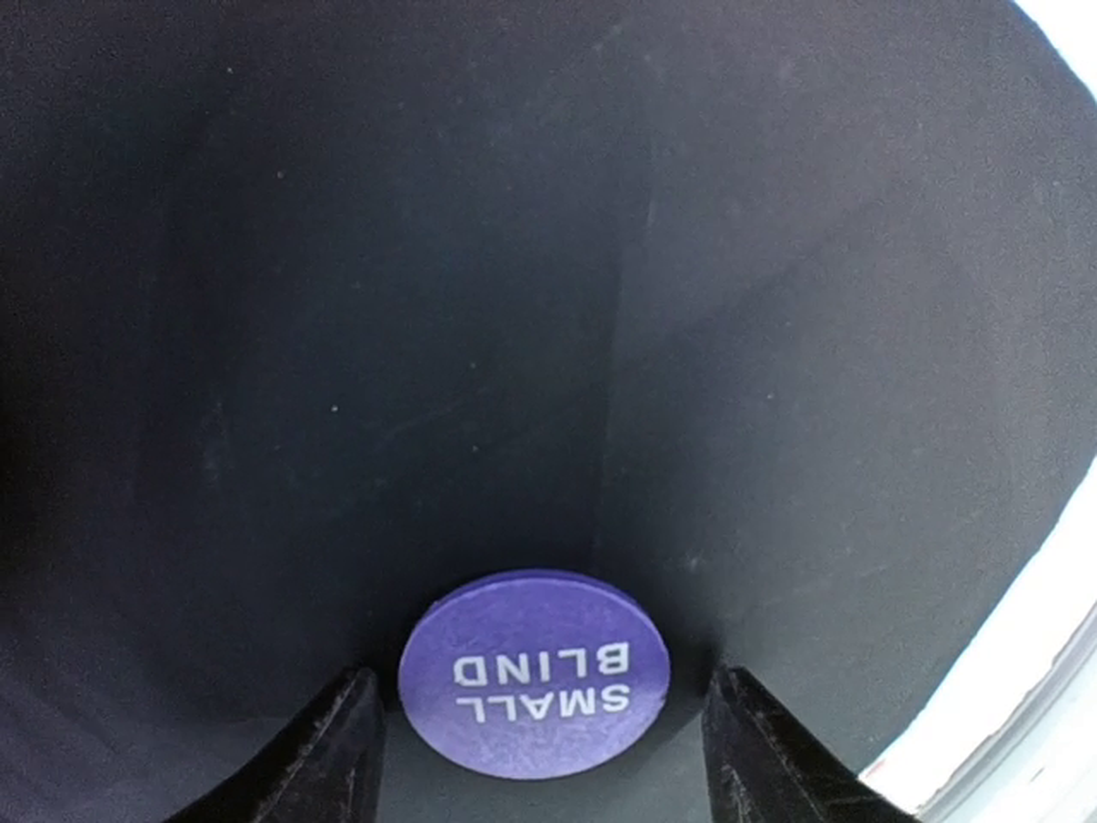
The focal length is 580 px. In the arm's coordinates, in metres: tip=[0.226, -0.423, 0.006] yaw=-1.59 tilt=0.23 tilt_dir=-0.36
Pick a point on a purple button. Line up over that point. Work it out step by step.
Purple button: at (535, 672)
Spot straight below the gripper: (545, 699)
Error right in the picture ≈ -0.001 m
Error up in the picture ≈ 0.008 m
Picture right, in the arm's axes = (cos(yaw), sin(yaw)) = (cos(-1.59), sin(-1.59)) = (-0.019, -1.000)
Picture up, in the arm's axes = (-sin(yaw), cos(yaw)) = (1.000, -0.019)
Move = error right * picture right + error up * picture up = -0.001 * (-0.019, -1.000) + 0.008 * (1.000, -0.019) = (0.008, 0.001) m
Target = tip + move = (0.226, -0.423) + (0.008, 0.001) = (0.234, -0.422) m
Length of the move = sqrt(0.008^2 + 0.001^2) = 0.008 m
Lined up to begin with (within 0.02 m)? 0.008 < 0.02, so yes
